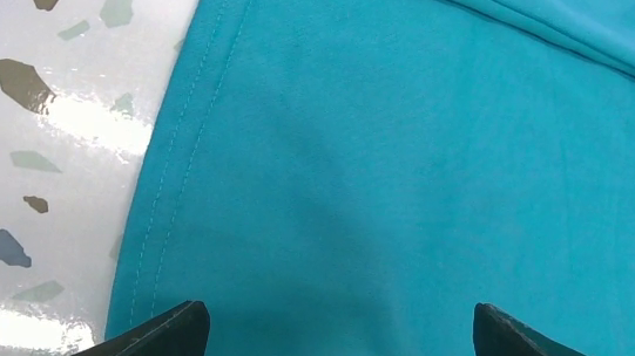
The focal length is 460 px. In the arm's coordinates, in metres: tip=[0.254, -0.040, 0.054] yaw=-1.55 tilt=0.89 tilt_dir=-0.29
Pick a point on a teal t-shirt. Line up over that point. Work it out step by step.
Teal t-shirt: pixel (427, 164)
Going straight down, the gripper lands at: (304, 296)
Offset right in the image: about 0.058 m
Offset up in the image: about 0.058 m
Image right, in the arm's axes = (cos(yaw), sin(yaw)) = (cos(-1.55), sin(-1.55)) = (0.021, -1.000)
Image up, in the arm's axes = (-sin(yaw), cos(yaw)) = (1.000, 0.021)
Move = offset right * image right + offset up * image up = 0.058 * (0.021, -1.000) + 0.058 * (1.000, 0.021) = (0.059, -0.057) m
New position = tip + move = (0.254, -0.040) + (0.059, -0.057) = (0.313, -0.097) m
Distance to move = sqrt(0.059^2 + (-0.057)^2) = 0.082 m
Lined up before moving (within 0.02 m)? 0.082 >= 0.02, so no
